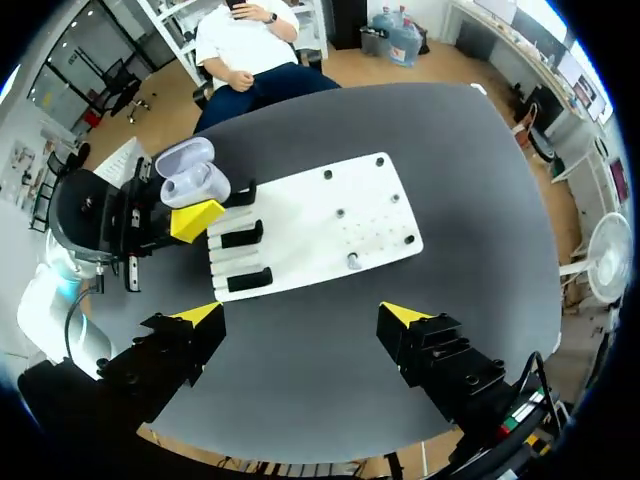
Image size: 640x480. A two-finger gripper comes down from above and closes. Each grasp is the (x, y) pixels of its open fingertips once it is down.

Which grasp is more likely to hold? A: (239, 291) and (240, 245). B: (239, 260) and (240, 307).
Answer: B

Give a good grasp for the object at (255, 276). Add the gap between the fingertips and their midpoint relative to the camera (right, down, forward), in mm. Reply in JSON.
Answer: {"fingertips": [[251, 266], [257, 296]], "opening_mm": 42, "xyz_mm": [-71, 64, 271]}

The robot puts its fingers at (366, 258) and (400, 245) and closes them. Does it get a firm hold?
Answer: No

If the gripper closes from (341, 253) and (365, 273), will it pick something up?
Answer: Yes

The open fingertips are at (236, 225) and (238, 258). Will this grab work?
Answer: Yes

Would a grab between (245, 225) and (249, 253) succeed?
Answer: Yes

